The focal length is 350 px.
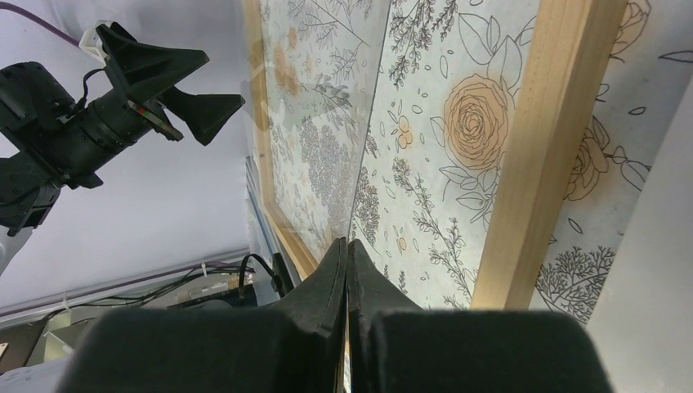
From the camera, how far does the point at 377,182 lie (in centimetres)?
23.0

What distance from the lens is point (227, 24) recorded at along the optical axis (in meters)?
0.476

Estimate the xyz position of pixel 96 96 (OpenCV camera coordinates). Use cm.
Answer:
(-33.5, -13.8, 46.3)

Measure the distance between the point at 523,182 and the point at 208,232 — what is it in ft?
2.410

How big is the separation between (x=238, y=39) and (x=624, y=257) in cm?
51.8

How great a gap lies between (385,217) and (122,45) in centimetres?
32.6

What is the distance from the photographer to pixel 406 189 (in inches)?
7.95

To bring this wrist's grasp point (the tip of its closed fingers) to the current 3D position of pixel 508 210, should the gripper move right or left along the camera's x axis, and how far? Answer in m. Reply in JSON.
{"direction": "right", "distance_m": 0.056}

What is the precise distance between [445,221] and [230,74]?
46.1 centimetres

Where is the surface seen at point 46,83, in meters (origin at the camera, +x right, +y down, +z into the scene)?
(-0.322, -0.124, 0.370)

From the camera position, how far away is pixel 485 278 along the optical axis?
138mm

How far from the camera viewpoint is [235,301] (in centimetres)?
73.4

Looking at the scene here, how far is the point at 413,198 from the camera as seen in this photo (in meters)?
0.197

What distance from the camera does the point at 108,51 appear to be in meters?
0.346

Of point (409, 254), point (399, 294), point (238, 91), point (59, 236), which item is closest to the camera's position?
point (399, 294)

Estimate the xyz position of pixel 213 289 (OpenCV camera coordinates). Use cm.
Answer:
(-30.3, 19.8, 78.5)

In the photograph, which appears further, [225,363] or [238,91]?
[238,91]

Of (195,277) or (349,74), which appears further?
(195,277)

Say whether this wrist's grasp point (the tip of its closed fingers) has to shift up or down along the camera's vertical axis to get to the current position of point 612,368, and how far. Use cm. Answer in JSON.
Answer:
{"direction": "down", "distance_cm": 3.5}

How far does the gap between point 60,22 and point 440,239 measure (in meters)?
0.495

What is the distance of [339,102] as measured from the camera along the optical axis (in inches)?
10.19

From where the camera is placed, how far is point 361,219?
26.1cm

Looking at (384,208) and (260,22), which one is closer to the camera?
(384,208)

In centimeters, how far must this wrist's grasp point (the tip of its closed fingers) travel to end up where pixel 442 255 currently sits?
6.0

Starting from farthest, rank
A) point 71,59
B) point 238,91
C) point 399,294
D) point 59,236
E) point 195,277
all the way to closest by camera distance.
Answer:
point 195,277 > point 59,236 > point 238,91 > point 71,59 > point 399,294

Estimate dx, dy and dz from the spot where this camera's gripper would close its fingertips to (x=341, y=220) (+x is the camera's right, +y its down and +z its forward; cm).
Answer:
(-0.6, -0.2, 14.8)

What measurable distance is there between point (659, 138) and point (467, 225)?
0.265 ft
